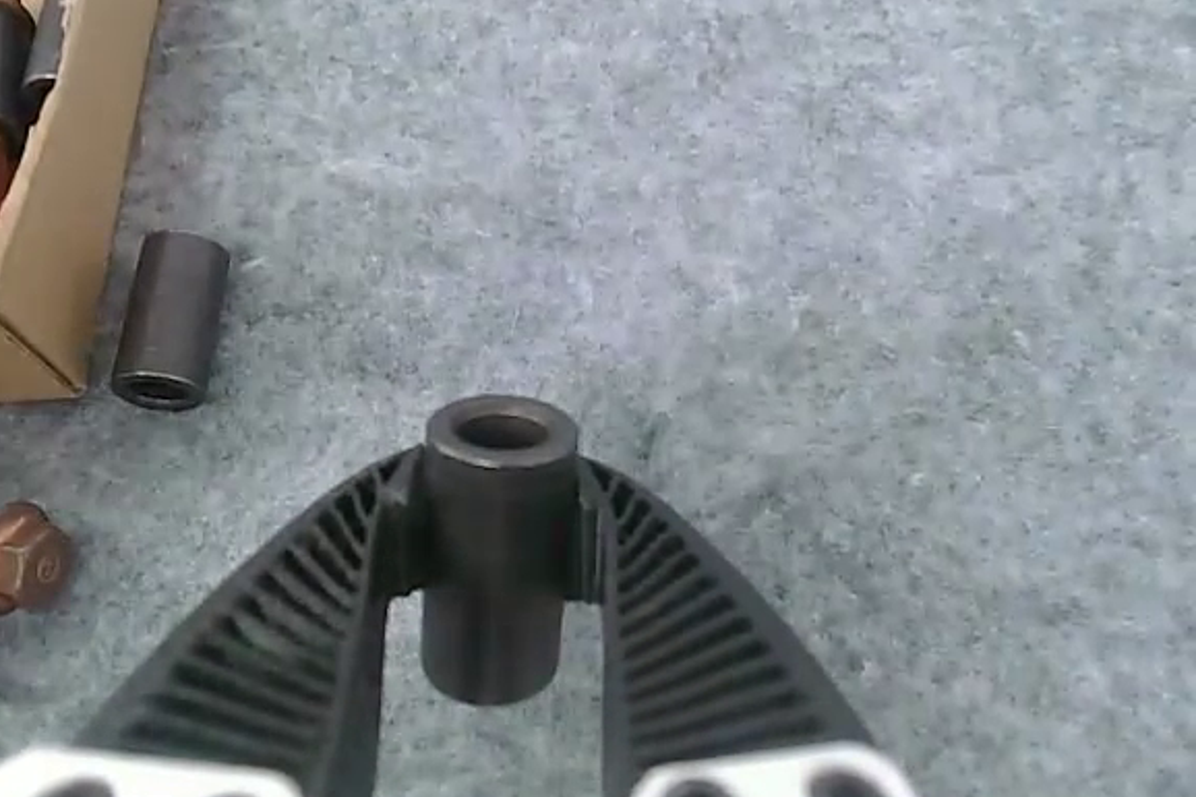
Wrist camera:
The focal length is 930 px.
Q: what is distance of the upright black sleeve to the camera
In millimeters, please. No need to be exact.
A: Approximately 121 mm
Q: Before I do anything, I need to know how wide the upright black sleeve is. In millimeters, please. No need to be exact.
A: Approximately 19 mm
Q: How big is the upright black sleeve along its longest side in millimeters? No need to be exact.
A: Approximately 42 mm
